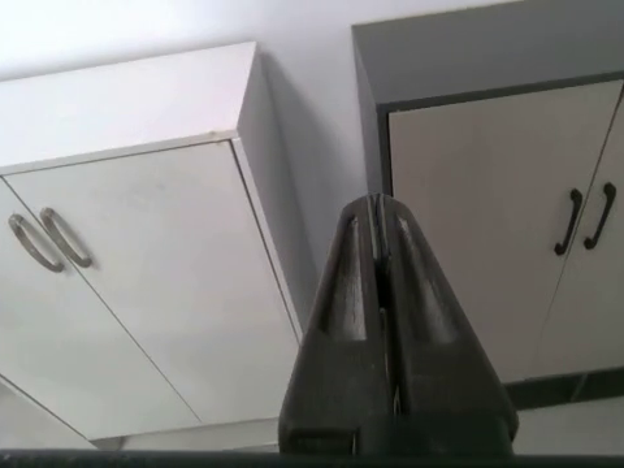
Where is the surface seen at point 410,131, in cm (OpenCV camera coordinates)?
(12.1, -12.6, 51.7)

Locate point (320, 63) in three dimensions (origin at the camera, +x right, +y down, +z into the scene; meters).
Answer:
(0.016, -0.304, 0.755)

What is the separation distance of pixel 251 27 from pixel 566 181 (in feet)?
1.798

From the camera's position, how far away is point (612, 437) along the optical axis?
93.2 centimetres

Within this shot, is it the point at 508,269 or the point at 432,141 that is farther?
the point at 508,269

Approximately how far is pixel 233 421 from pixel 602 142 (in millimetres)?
1013

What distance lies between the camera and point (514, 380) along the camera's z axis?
105.1cm

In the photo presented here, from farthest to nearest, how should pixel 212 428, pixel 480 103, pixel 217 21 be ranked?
pixel 212 428, pixel 217 21, pixel 480 103

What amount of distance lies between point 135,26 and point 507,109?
57.9cm

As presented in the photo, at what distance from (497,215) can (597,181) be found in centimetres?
15.2

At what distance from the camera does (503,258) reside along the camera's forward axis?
705 mm

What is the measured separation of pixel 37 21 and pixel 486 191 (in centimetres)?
73.0

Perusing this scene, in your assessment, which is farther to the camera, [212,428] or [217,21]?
[212,428]

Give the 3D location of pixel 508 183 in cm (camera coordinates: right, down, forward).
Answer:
(28.3, -7.2, 59.4)

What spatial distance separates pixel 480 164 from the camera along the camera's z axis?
0.565m

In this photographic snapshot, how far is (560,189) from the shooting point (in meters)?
0.607

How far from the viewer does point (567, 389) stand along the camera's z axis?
1.041 m

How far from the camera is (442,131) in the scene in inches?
20.58

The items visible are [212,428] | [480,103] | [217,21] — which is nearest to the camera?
[480,103]

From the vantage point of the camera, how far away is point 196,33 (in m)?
0.705

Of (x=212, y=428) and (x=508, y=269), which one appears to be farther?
(x=212, y=428)

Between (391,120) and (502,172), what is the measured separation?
19.2cm

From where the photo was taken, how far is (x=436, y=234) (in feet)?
2.119
